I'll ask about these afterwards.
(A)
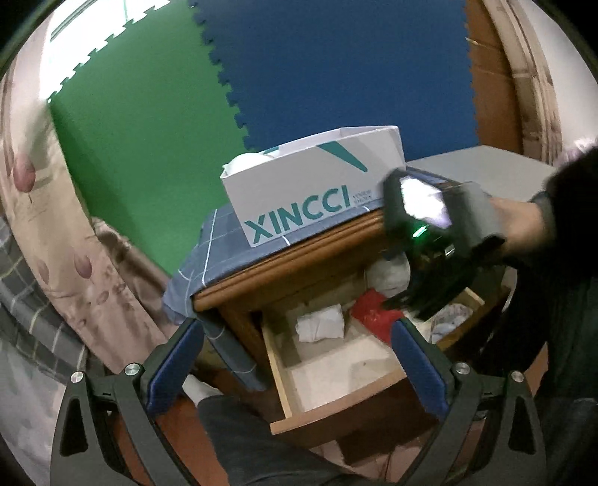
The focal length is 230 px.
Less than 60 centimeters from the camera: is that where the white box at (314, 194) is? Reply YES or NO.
YES

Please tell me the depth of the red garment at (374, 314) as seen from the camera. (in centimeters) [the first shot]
39.4 centimeters

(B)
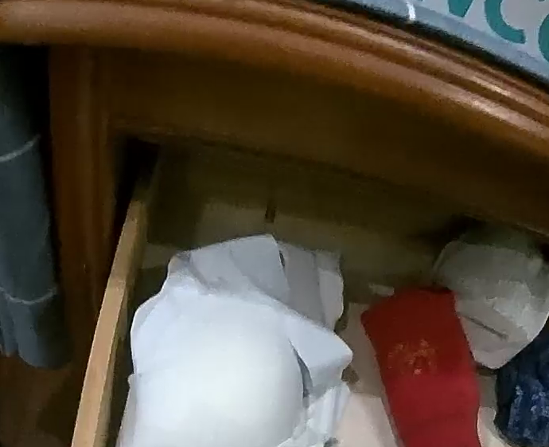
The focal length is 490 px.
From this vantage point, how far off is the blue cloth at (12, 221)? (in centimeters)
23.9 centimeters

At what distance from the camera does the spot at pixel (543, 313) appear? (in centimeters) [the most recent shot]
33.6 centimeters

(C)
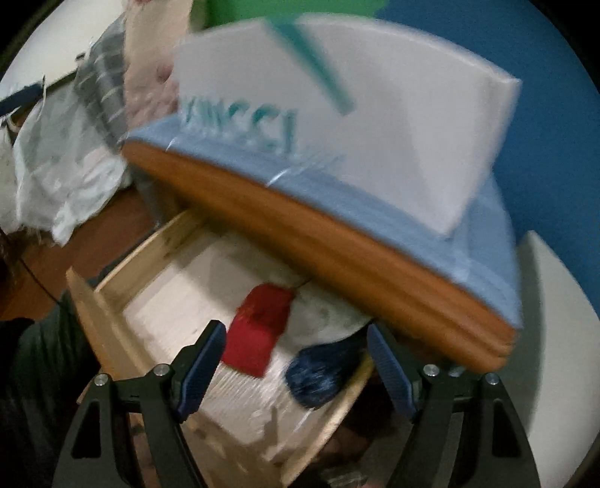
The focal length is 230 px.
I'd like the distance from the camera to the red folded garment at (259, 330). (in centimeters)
26.6 centimeters

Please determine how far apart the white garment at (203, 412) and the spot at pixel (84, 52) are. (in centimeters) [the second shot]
16.4 centimeters

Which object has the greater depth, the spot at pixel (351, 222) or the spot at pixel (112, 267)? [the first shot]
the spot at pixel (112, 267)

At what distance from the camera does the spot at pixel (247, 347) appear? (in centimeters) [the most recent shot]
26.0 centimeters

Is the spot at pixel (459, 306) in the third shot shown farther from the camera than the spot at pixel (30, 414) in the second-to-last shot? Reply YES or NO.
NO

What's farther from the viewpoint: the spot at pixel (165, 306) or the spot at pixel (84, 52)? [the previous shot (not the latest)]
the spot at pixel (165, 306)

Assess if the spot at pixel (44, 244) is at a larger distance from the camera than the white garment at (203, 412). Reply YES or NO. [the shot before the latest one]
YES

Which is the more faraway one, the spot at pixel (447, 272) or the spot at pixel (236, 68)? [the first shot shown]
the spot at pixel (236, 68)

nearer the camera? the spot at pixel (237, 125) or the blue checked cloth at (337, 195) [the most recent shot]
the blue checked cloth at (337, 195)

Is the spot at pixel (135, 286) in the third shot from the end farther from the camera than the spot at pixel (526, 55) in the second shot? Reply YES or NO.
YES

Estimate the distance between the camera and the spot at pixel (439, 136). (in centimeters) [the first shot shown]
68.9 centimeters

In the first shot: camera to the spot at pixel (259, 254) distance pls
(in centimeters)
30.4 centimeters

